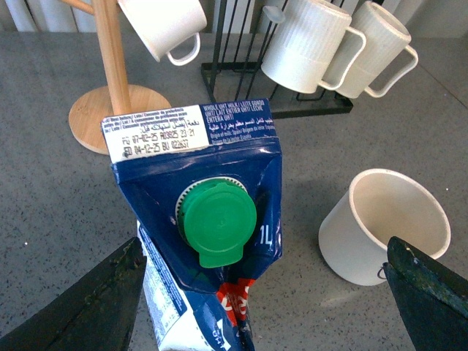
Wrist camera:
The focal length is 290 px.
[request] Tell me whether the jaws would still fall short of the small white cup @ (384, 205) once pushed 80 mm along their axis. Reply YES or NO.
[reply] YES.
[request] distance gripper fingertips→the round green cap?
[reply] Approximately 21 mm.
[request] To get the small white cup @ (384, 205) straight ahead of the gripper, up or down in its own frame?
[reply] Down.
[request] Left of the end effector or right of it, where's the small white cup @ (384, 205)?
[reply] Right.
